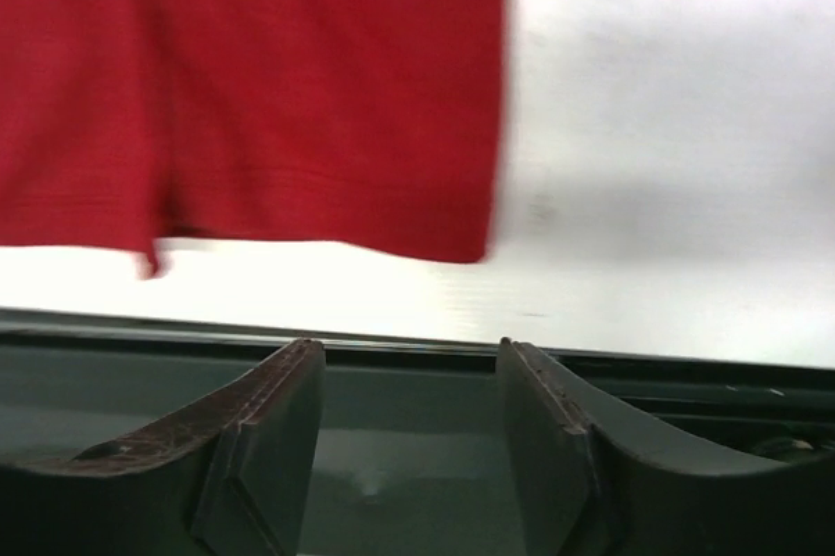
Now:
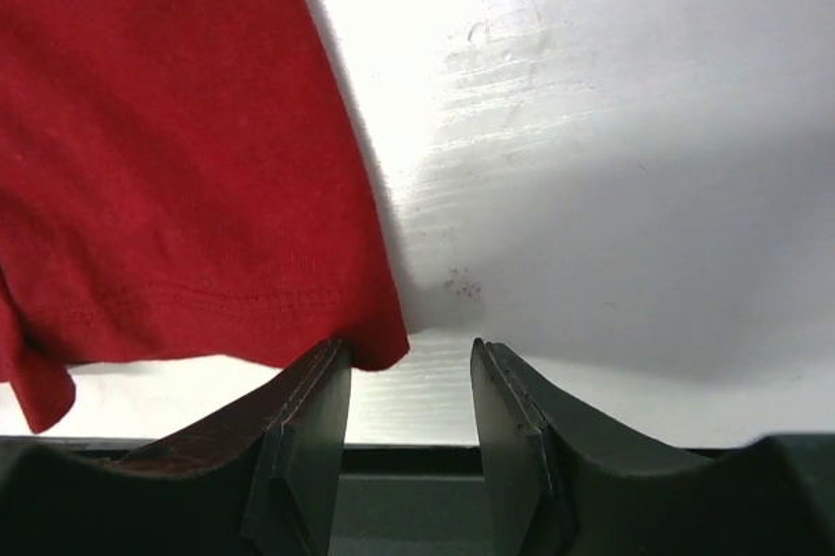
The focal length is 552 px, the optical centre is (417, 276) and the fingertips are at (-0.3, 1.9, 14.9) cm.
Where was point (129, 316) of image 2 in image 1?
[252, 192]
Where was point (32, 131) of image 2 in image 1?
[242, 10]
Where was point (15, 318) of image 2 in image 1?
[164, 168]
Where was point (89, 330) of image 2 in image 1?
[213, 196]
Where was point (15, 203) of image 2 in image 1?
[196, 69]
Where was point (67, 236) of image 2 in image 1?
[227, 109]
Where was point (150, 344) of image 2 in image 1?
[260, 222]
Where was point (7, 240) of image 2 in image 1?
[181, 99]
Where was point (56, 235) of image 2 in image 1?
[216, 104]
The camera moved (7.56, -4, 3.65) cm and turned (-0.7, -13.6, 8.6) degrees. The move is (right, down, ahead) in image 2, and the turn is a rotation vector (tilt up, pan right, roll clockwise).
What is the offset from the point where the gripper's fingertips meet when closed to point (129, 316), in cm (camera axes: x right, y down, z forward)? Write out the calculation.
In image 1: (252, 192)
Lens distortion: small
Without the rotation = (252, 192) rotated by (0.7, 13.6, -8.6) degrees = (376, 204)
Shift in x = 376 − 129 = 247 px
Pixels from centre = 376 − 417 = -41 px
Depth = (focal length × move right − pixels from centre × move ahead) / shift = (552 × 7.56 − (-41) × 3.65) / 247 = (4173.12 − (-149.65)) / 247 = 4322.77 / 247 = 17.5 cm
Right of the camera = (x − centre x) × depth / focal length = (129 − 417) × 17.5 / 552 = -9.1 cm
Down from the camera = (y − centre y) × depth / focal length = (316 − 276) × 17.5 / 552 = 1.3 cm
From the fingertips = (right, down, depth) − fingertips = (-9.1, 1.3, 17.5) − (-0.3, 1.9, 14.9) = (-8.8, -0.6, 2.6) cm
Between the fingers? no
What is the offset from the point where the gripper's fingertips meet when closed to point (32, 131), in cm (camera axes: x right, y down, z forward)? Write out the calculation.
In image 1: (242, 10)
Lens distortion: small
Without the rotation = (242, 10) rotated by (0.7, 13.6, -8.6) degrees = (342, 34)
Shift in x = 342 − 32 = 310 px
Pixels from centre = 342 − 417 = -75 px
Depth = (focal length × move right − pixels from centre × move ahead) / shift = (552 × 7.56 − (-75) × 3.65) / 310 = (4173.12 − (-273.75)) / 310 = 4446.87 / 310 = 14.3 cm
Right of the camera ≈ -10.2 cm
Down from the camera ≈ -3.8 cm
From the fingertips = (right, down, depth) − fingertips = (-10.2, -3.8, 14.3) − (-0.3, 1.9, 14.9) = (-9.9, -5.7, -0.6) cm
Between the fingers? no
